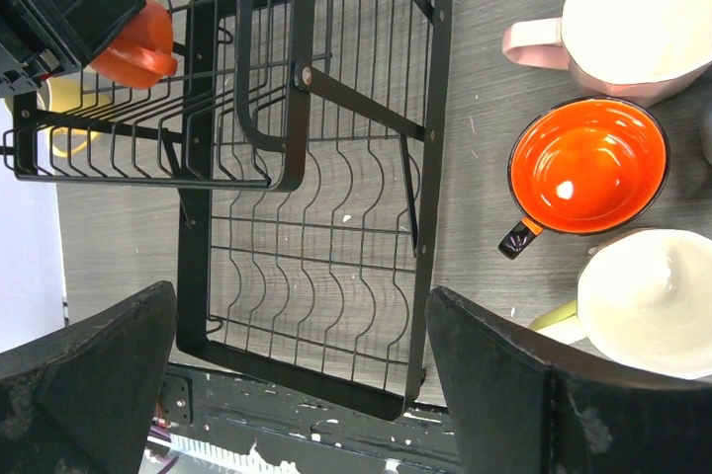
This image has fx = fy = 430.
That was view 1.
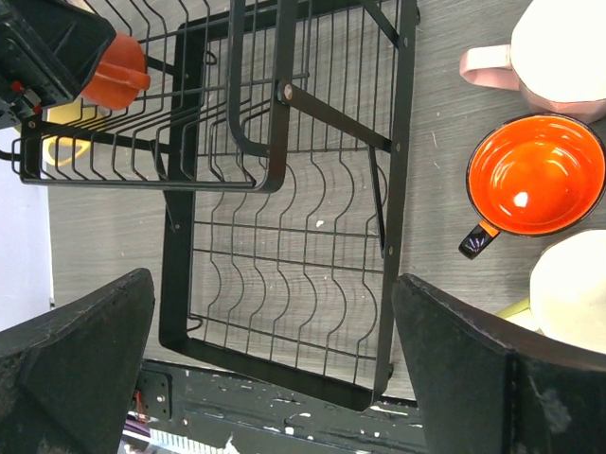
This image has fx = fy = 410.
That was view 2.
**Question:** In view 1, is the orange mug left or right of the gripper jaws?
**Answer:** right

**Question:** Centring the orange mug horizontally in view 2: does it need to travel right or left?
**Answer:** left

